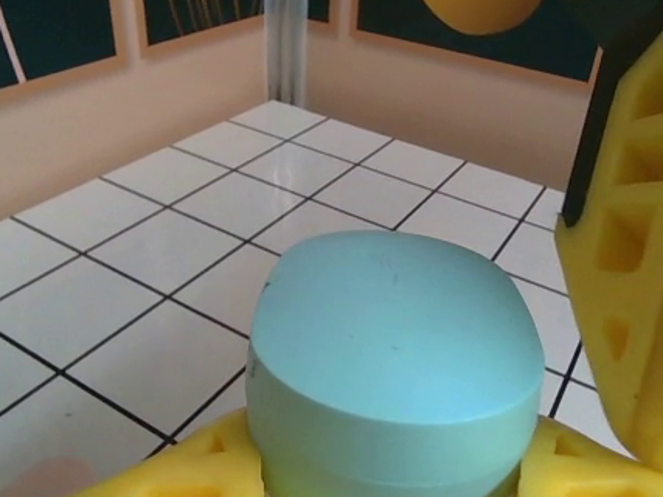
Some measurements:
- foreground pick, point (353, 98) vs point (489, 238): point (489, 238)
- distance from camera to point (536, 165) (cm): 76
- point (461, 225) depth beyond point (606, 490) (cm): 55
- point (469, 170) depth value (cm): 72
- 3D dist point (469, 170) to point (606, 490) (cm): 68
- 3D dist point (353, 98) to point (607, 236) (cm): 79
